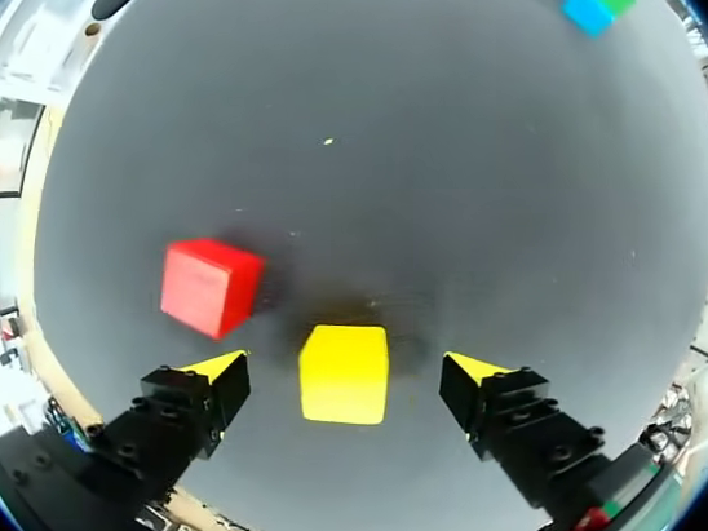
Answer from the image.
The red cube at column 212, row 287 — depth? I'd estimate 8.7 centimetres.
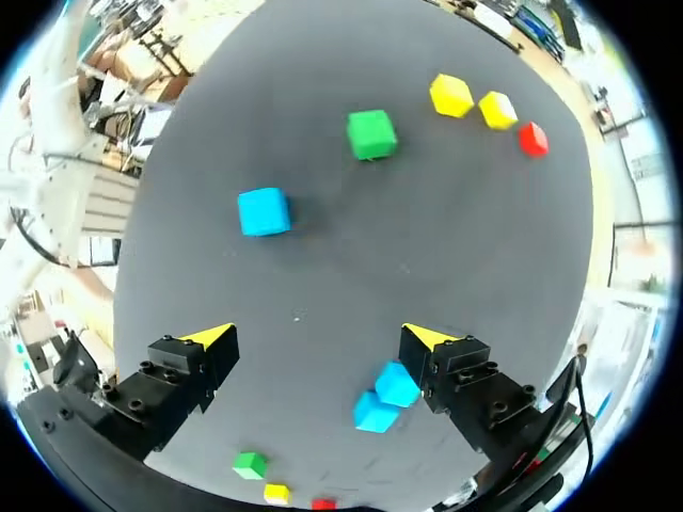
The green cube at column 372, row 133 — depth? I'd estimate 15.2 centimetres.
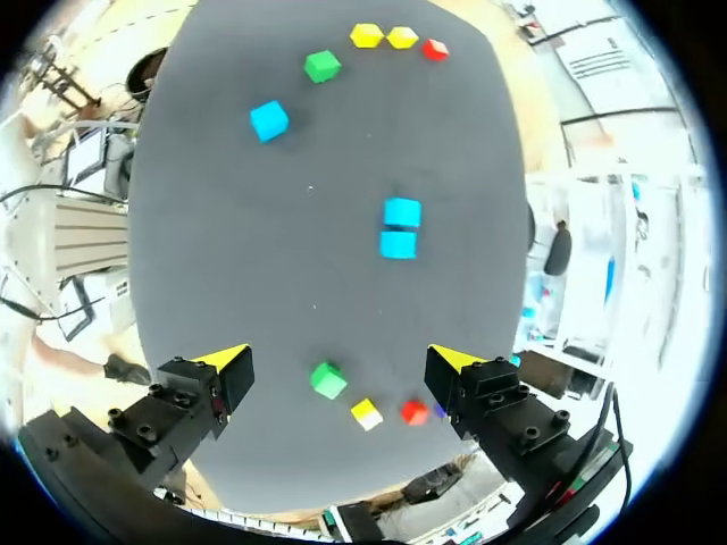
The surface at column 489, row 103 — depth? I'd estimate 32.7 centimetres.
